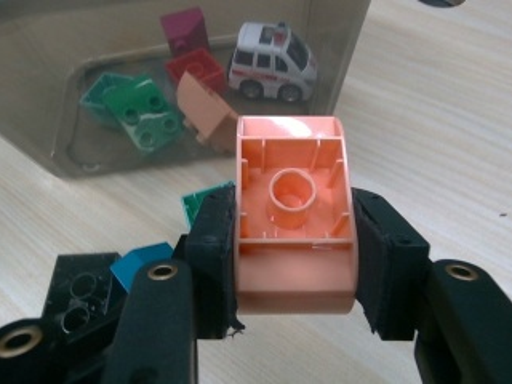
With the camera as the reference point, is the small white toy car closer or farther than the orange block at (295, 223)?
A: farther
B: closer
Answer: A
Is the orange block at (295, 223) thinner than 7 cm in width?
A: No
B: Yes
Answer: B
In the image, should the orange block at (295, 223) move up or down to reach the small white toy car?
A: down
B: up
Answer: B
